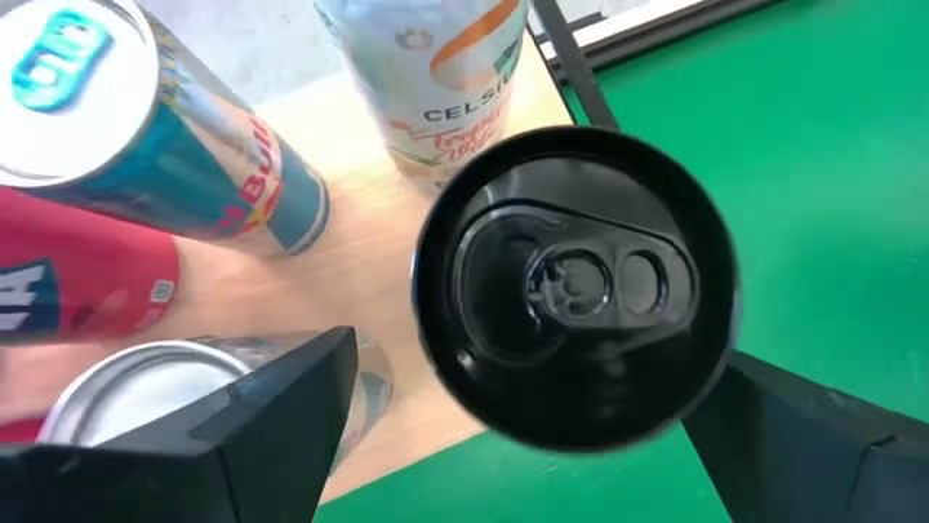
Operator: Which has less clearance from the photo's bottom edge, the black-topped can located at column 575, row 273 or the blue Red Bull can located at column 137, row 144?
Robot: the black-topped can
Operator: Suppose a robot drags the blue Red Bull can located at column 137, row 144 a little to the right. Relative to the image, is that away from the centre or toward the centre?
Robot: toward the centre
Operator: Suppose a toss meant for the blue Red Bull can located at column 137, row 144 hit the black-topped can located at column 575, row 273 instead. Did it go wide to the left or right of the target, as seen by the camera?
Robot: right
